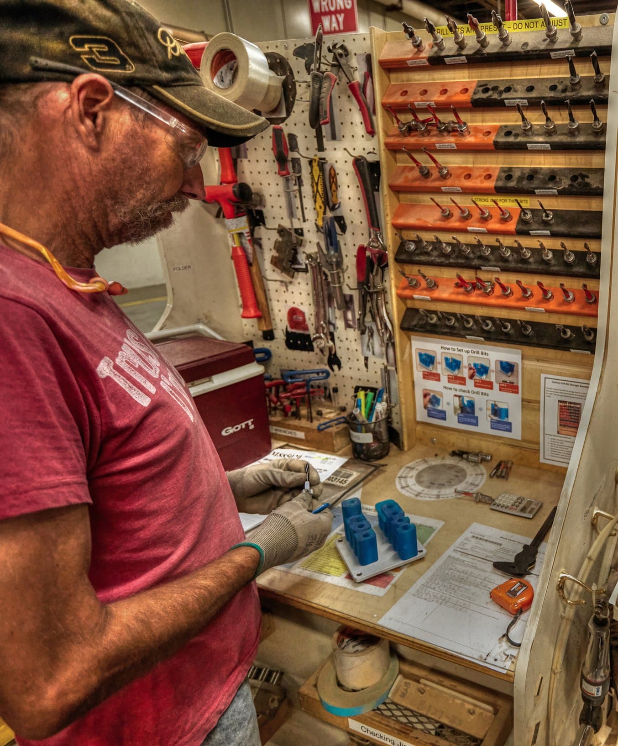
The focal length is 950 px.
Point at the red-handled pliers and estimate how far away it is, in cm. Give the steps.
Position in the image: (352, 83)
Opposite edges: (334, 42), (374, 133)
Size in pixels = sqrt((374 - 334)**2 + (133 - 42)**2) = 99 px
Real size ~ 19.1 cm
Distance = focal length * real size / size in pixels = 950 * 19.1 / 99 = 183.3 cm
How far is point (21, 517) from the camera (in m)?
1.025
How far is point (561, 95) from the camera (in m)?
1.600
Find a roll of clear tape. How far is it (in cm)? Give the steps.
Position in the image: (240, 73)
Opposite edges: (207, 45), (276, 103)
Size in pixels = sqrt((276 - 207)**2 + (103 - 45)**2) = 90 px
Real size ~ 17.3 cm
Distance = focal length * real size / size in pixels = 950 * 17.3 / 90 = 182.6 cm
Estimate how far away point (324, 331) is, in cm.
207.9
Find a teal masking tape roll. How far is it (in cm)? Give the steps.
Position in the image: (353, 698)
Opposite edges: (320, 696), (394, 682)
Size in pixels = sqrt((394 - 320)**2 + (696 - 682)**2) = 75 px
Real size ~ 13.8 cm
Distance = focal length * real size / size in pixels = 950 * 13.8 / 75 = 174.8 cm
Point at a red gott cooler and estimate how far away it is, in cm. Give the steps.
Position in the image: (225, 395)
Opposite edges: (194, 336), (258, 457)
Size in pixels = sqrt((258 - 194)**2 + (457 - 336)**2) = 137 px
Real size ~ 28.4 cm
Distance = focal length * real size / size in pixels = 950 * 28.4 / 137 = 196.9 cm
